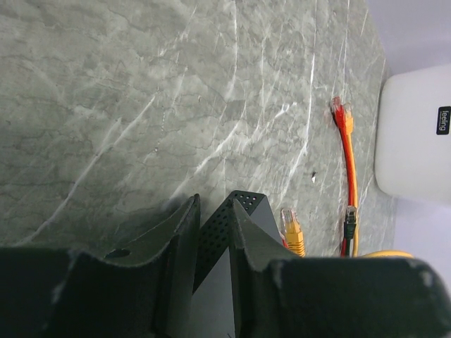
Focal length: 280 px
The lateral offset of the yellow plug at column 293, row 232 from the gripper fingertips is 63 millimeters right.
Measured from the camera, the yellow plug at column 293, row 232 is 231 millimeters away.
